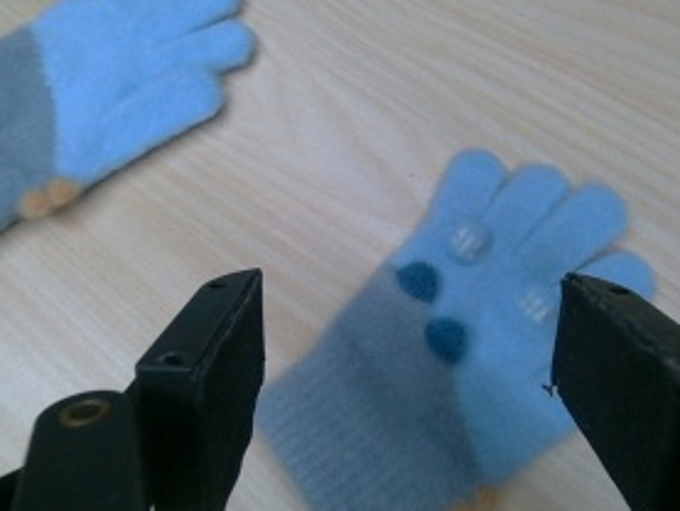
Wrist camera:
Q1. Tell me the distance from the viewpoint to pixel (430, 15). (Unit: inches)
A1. I'd say 8.2 in.

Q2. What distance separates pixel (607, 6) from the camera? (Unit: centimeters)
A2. The camera is 20.2 cm from pixel (607, 6).

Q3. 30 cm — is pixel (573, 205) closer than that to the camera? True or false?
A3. True.

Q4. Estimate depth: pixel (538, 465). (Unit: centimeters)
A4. Close to 15.5 cm.

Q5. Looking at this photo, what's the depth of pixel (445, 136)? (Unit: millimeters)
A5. Its depth is about 191 mm.

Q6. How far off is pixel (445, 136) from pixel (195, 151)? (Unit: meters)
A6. Approximately 0.091 m.

